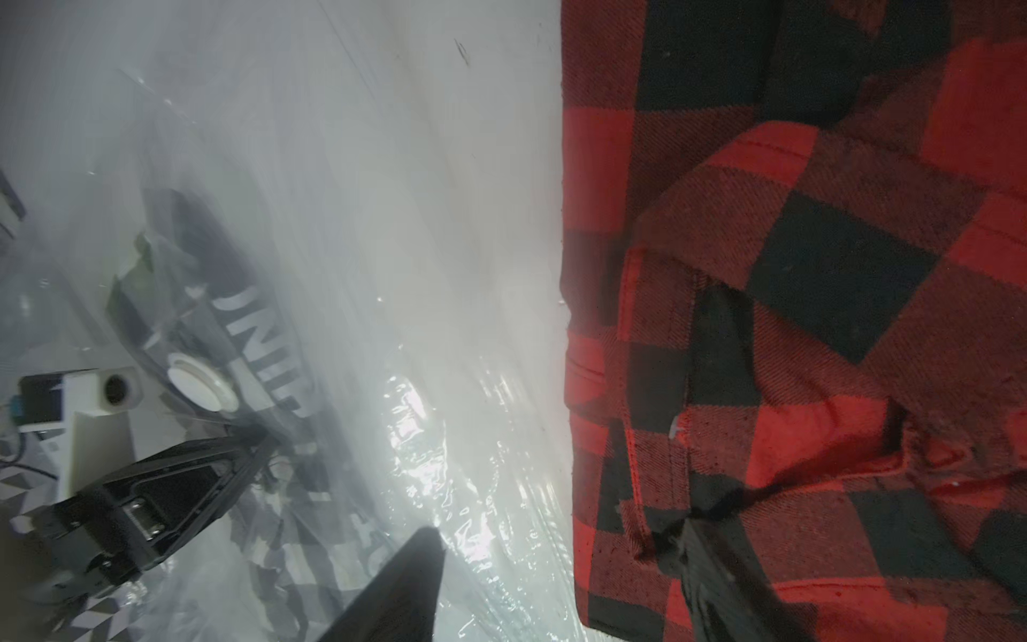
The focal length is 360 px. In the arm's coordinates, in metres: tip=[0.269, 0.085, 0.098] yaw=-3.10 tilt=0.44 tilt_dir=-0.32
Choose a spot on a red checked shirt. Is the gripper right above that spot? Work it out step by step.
Red checked shirt: at (793, 284)
Going straight down, the gripper lands at: (597, 402)
Error right in the image ≈ 0.057 m
Error up in the image ≈ 0.057 m
Image right, in the arm's axes = (cos(yaw), sin(yaw)) = (cos(-3.10), sin(-3.10)) = (-0.999, -0.042)
Image up, in the arm's axes = (-sin(yaw), cos(yaw)) = (0.042, -0.999)
Move = error right * image right + error up * image up = 0.057 * (-0.999, -0.042) + 0.057 * (0.042, -0.999) = (-0.055, -0.059) m
Goal = tip + move = (0.269, 0.085) + (-0.055, -0.059) = (0.214, 0.026) m
Distance to move = sqrt((-0.055)^2 + (-0.059)^2) = 0.081 m
Lined up (within 0.02 m)? 0.081 >= 0.02, so no
